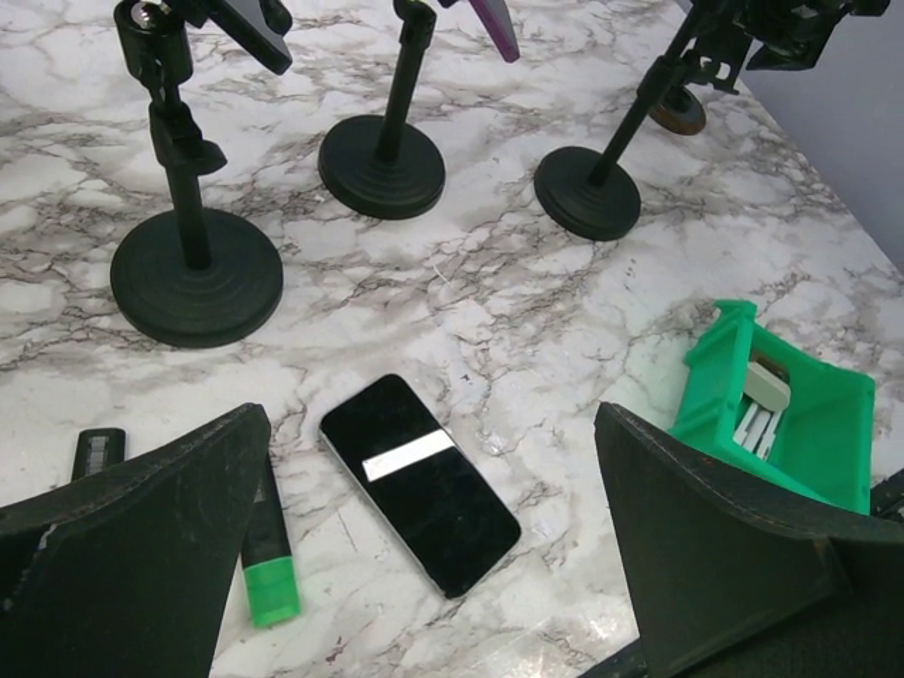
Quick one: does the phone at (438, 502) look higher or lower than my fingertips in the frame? In the frame, the phone at (438, 502) appears lower than the fingertips.
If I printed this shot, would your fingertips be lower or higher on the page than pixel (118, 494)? In the shot, the fingertips appear higher than pixel (118, 494).
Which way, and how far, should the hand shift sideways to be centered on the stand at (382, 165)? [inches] That's 2.3in left.
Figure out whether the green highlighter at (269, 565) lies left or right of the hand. Left, that's it.
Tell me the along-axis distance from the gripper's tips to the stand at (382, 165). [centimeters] I'd say 34.3cm.
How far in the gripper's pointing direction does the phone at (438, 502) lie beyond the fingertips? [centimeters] Still 7.3cm.
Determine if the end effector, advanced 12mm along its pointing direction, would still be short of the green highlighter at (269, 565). yes
